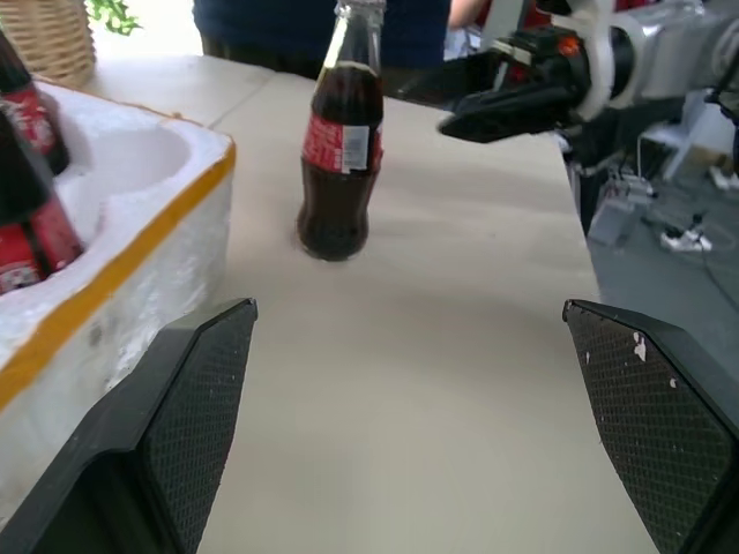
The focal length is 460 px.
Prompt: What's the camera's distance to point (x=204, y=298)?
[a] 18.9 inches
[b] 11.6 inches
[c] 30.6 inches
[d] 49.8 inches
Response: b

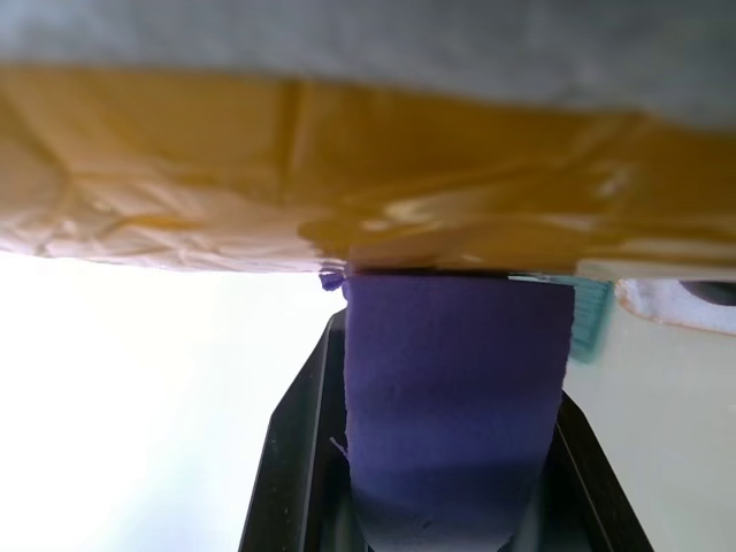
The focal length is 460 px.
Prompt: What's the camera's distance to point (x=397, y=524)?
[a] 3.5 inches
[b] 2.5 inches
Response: b

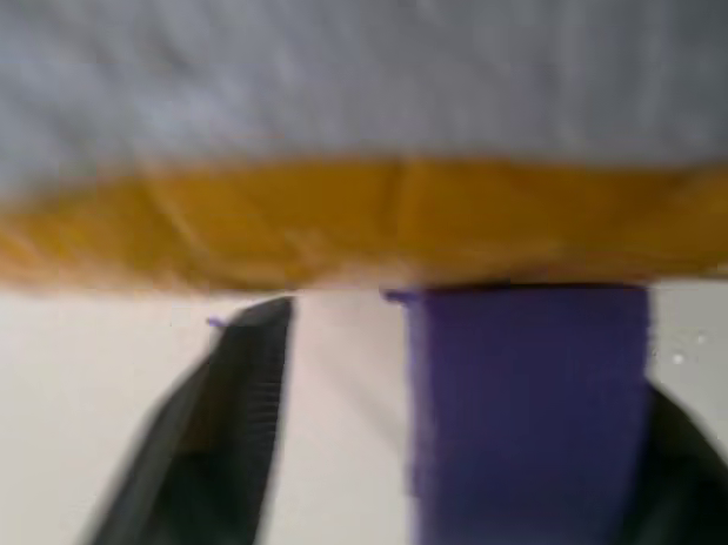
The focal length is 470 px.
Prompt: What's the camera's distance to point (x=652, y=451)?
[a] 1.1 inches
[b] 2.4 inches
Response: b

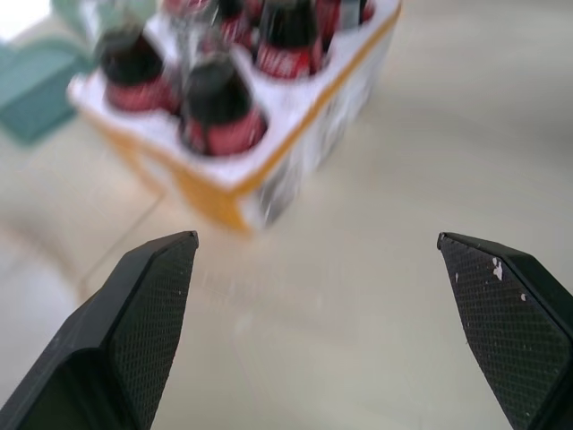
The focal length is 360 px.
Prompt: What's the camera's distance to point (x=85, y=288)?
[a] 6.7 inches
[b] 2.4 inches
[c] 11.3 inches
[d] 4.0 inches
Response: c

